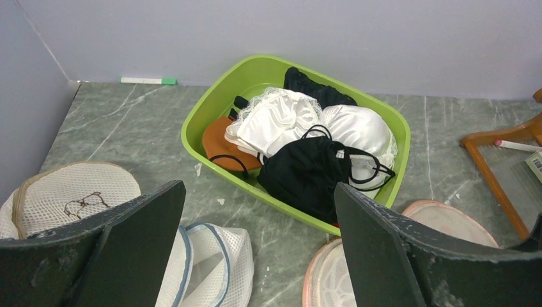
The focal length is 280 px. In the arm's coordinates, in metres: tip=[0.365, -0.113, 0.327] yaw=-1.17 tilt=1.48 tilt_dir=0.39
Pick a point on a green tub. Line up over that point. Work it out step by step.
Green tub: pixel (220, 95)
Spot straight below the gripper: (249, 280)
Offset right in the picture ~ -0.071 m
Offset up in the picture ~ 0.316 m
Picture right, in the arm's axes = (cos(yaw), sin(yaw)) = (cos(-1.17), sin(-1.17)) = (0.390, -0.921)
Picture up, in the arm's axes = (-sin(yaw), cos(yaw)) = (0.921, 0.390)
Move = offset right * picture right + offset up * picture up = -0.071 * (0.390, -0.921) + 0.316 * (0.921, 0.390) = (0.263, 0.189) m
Goal = tip + move = (0.365, -0.113) + (0.263, 0.189) = (0.628, 0.076) m
Length of the move = sqrt(0.263**2 + 0.189**2) = 0.324 m
Lined up before the move (within 0.02 m)? 0.324 >= 0.02, so no
